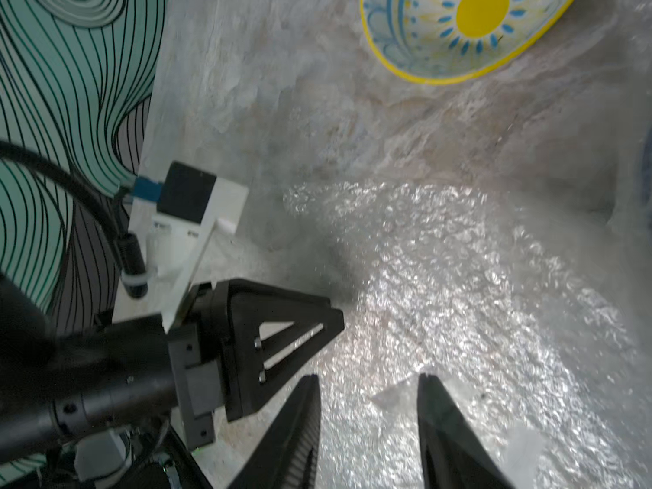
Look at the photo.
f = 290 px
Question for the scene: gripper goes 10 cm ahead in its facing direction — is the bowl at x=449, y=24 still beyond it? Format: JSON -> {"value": true}
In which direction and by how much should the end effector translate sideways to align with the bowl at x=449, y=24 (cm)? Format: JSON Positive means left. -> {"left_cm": -5.8}
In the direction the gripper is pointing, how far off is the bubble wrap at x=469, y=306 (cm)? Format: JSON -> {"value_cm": 8.6}
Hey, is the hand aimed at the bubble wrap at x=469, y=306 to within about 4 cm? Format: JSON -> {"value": false}
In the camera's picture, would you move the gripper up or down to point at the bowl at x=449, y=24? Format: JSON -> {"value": "up"}
